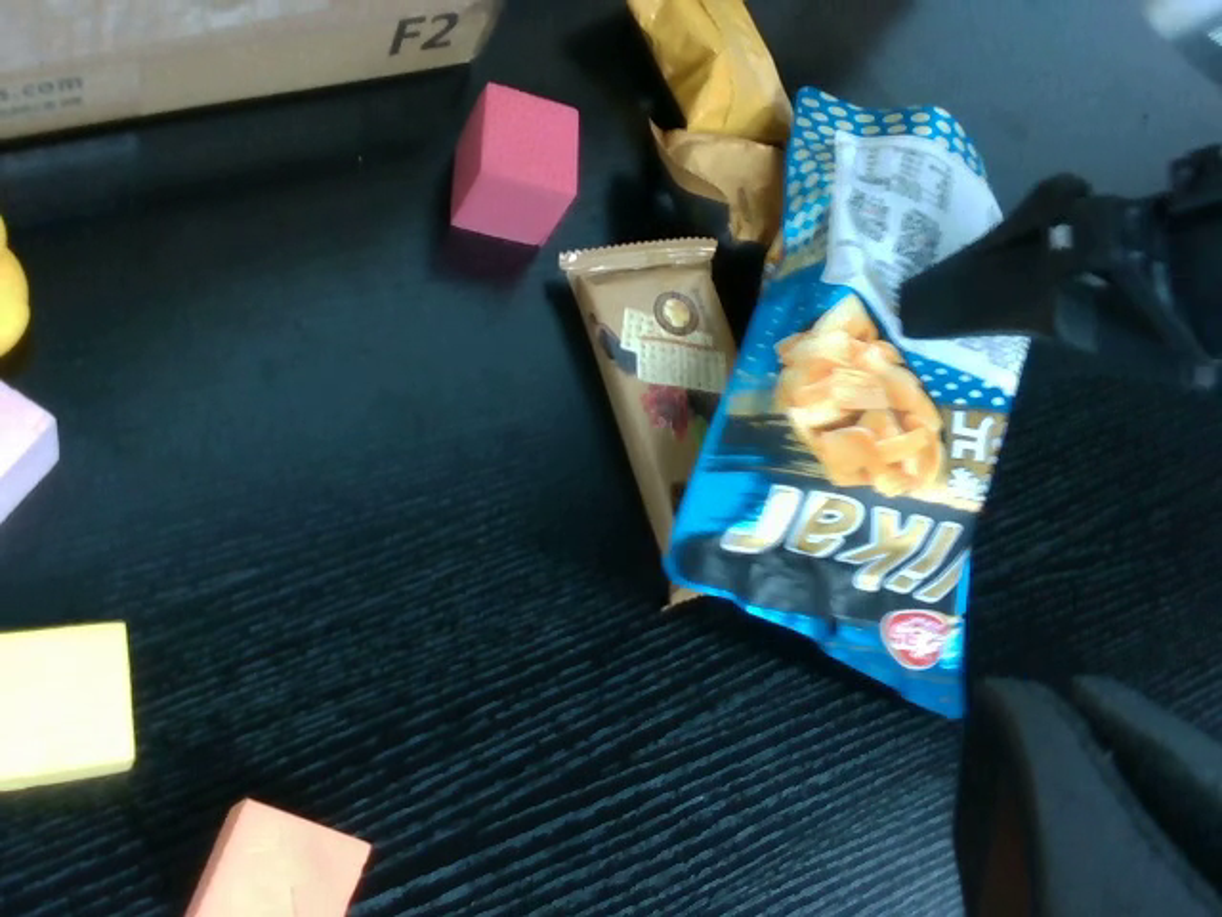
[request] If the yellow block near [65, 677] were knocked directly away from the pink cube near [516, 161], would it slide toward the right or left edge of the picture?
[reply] left
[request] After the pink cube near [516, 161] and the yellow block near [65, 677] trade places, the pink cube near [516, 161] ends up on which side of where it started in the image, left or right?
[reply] left
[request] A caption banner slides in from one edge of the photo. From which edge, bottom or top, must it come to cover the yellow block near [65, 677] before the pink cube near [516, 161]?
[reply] bottom
